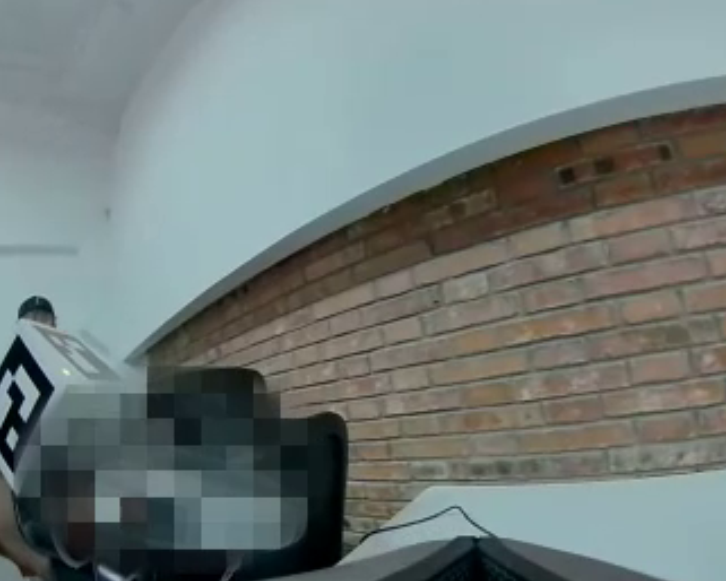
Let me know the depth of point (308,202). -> around 877 millimeters
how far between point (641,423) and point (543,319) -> around 287 millimeters
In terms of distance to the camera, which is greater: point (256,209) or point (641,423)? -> point (256,209)
